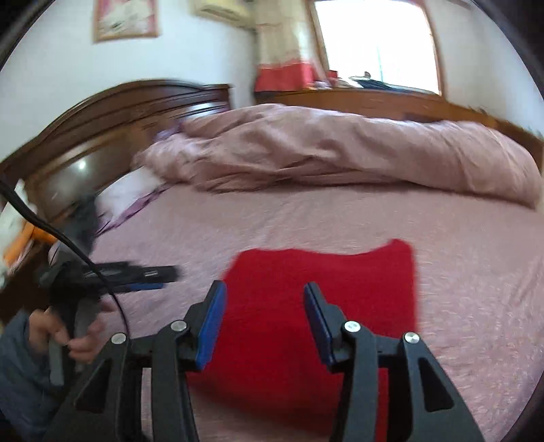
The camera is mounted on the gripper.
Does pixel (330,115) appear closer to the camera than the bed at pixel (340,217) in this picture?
No.
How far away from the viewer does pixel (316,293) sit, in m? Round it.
From the viewpoint of this photo, pixel (316,293) is 0.09 metres away.
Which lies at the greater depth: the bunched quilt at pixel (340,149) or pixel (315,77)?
Between the bunched quilt at pixel (340,149) and pixel (315,77), the object deeper in the scene is pixel (315,77).
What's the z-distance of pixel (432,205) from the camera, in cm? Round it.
The estimated depth of pixel (432,205) from the camera is 37 centimetres.
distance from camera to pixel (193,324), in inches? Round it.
Pixel (193,324) is at a depth of 3 inches.
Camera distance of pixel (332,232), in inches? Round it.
The distance between the lens and pixel (332,232) is 15 inches.
